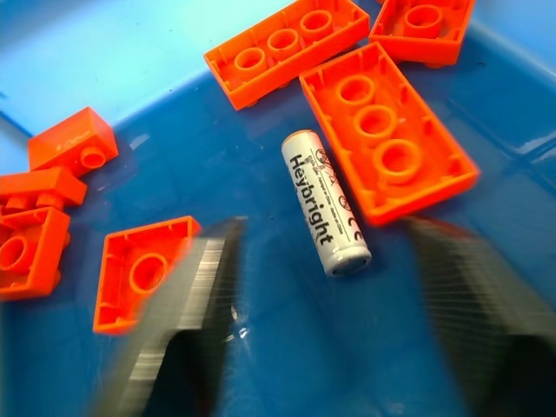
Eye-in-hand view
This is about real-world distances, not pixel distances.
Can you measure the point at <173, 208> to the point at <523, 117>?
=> 130mm
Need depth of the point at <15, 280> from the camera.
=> 126mm
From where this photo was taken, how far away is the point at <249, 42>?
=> 152mm
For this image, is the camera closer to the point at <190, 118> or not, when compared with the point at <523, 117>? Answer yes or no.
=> no
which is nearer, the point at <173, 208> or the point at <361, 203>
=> the point at <361, 203>
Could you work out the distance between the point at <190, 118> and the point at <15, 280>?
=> 94mm
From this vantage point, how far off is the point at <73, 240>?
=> 143mm
